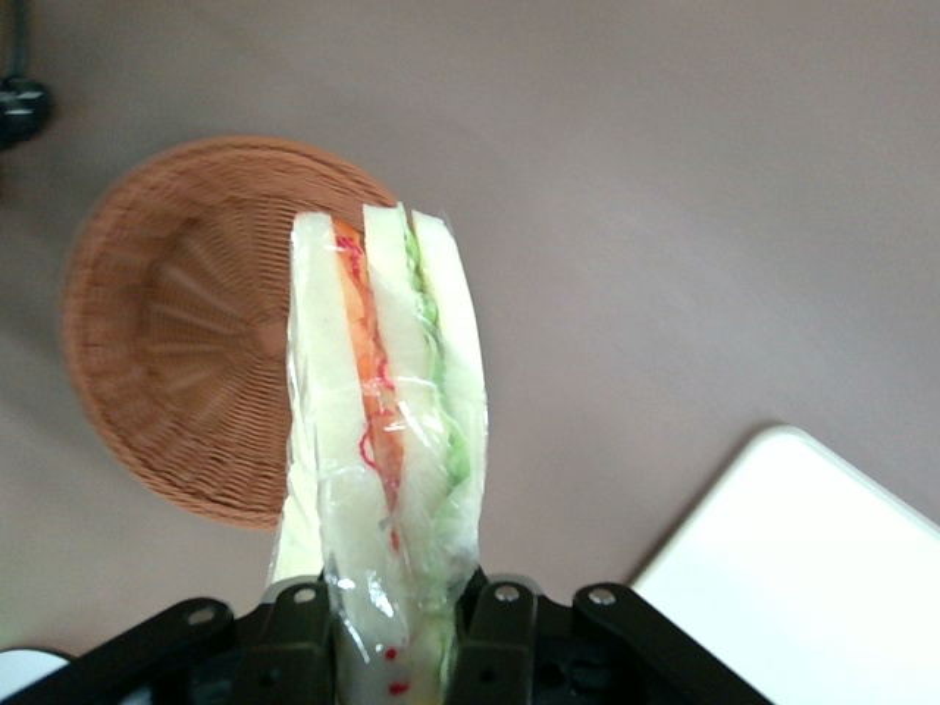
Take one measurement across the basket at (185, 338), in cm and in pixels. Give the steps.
Real size ≈ 27.9 cm
Edge pixels: (141, 479), (265, 138)
Size in pixels = √((265 − 141)² + (479 − 138)²) = 363 px
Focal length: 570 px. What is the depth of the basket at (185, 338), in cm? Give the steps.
Depth = focal length × real size / size in pixels = 570 × 27.9 / 363 = 43.8 cm
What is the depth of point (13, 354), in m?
0.47
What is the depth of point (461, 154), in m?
0.44
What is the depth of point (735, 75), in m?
0.42
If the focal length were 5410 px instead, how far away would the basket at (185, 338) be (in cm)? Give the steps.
Depth = focal length × real size / size in pixels = 5410 × 27.9 / 363 = 415.8 cm
